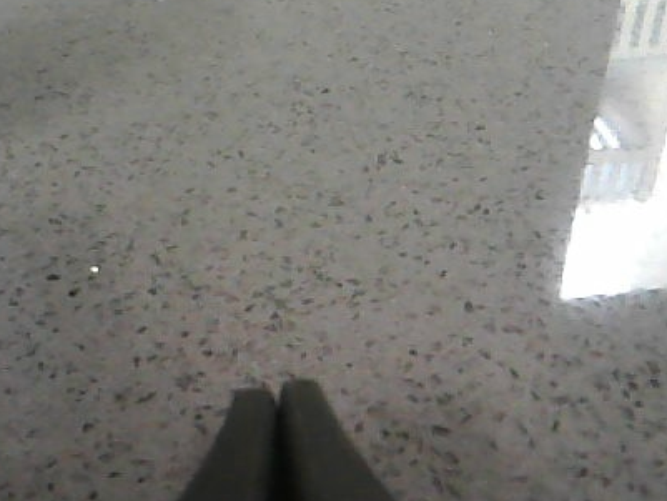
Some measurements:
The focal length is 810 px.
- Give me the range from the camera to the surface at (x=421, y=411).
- around 6.5in
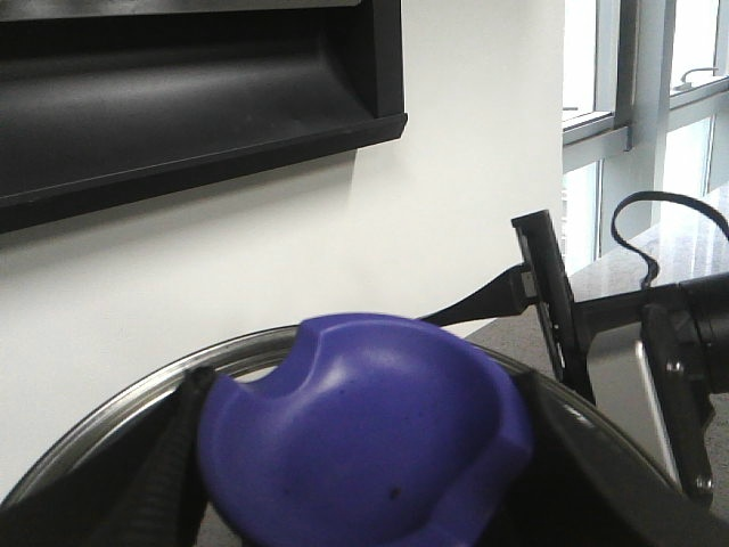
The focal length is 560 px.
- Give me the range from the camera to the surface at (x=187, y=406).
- around 3.4in
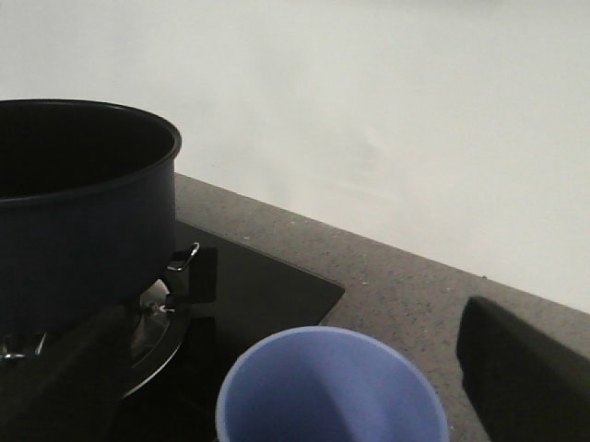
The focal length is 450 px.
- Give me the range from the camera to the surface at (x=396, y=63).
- around 16.9in
